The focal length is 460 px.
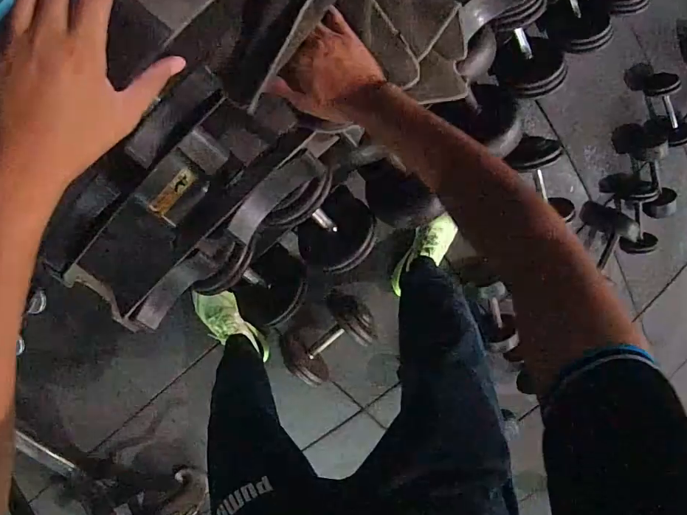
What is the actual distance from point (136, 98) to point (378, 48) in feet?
1.093

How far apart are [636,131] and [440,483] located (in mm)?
1305

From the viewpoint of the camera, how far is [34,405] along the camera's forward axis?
50.75 inches

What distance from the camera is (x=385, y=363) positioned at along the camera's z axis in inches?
55.21

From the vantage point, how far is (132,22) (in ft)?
0.727

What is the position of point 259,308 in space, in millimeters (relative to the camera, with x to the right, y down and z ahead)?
(-191, 117, 1029)

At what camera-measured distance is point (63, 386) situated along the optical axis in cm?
128.3

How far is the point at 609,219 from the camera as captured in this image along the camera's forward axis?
1301 mm

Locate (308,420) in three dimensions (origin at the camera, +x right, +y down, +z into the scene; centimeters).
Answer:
(-9.7, 49.6, 133.5)

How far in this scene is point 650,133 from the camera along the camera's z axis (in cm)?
120.8

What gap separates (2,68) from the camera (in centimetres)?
19.0

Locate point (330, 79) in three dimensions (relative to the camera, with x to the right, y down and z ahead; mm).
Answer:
(-9, -188, 458)

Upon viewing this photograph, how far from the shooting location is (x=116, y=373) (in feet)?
4.254

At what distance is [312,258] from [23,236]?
0.847 m

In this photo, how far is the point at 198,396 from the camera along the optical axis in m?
1.340
